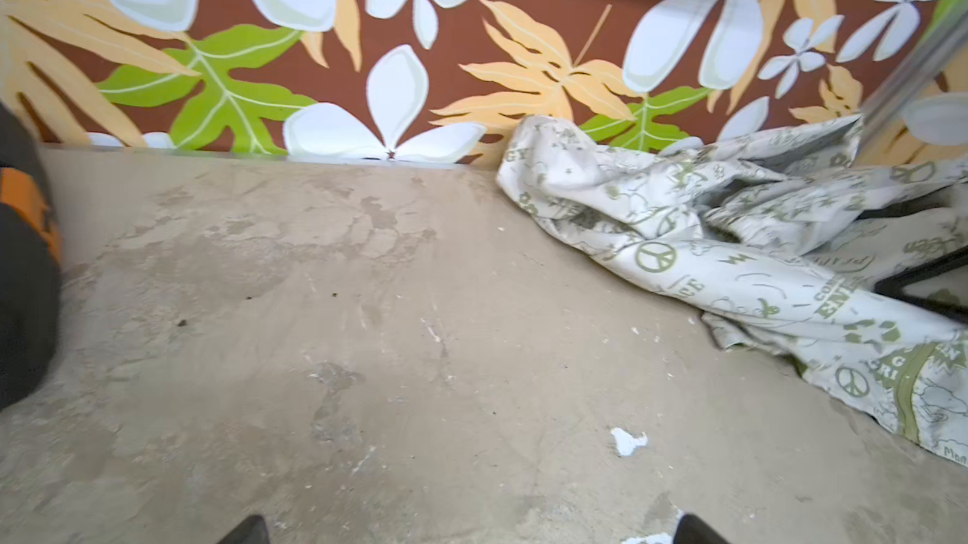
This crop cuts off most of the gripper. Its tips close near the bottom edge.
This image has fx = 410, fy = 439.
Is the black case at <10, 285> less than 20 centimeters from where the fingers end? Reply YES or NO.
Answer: NO
